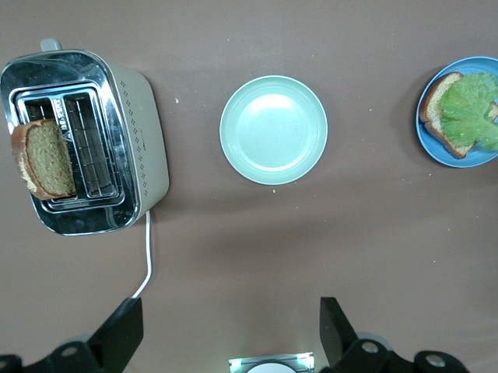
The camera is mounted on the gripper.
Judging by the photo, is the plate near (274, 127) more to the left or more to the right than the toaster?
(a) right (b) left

(a) right

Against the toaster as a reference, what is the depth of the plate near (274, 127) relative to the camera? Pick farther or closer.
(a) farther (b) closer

(a) farther

